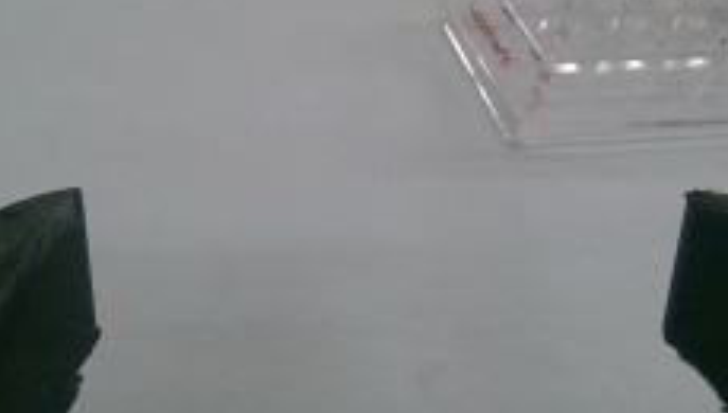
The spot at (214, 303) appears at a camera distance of 0.174 m.
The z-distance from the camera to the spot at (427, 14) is 0.286 m.
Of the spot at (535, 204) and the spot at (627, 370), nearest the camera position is the spot at (627, 370).
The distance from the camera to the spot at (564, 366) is 0.178 m.
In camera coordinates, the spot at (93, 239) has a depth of 0.182 m.
